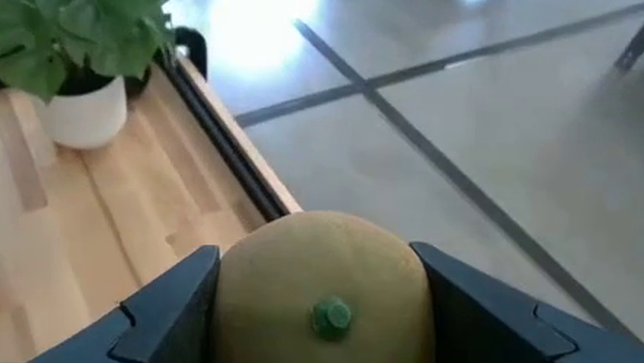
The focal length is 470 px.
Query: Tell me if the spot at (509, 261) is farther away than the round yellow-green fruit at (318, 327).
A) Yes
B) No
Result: A
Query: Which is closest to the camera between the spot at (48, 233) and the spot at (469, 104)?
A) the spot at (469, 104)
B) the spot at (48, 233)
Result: B
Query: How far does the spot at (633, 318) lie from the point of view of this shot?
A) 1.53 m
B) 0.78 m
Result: A
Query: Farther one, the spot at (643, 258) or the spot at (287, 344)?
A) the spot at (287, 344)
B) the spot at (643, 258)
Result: B
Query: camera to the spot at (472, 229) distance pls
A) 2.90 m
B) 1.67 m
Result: B
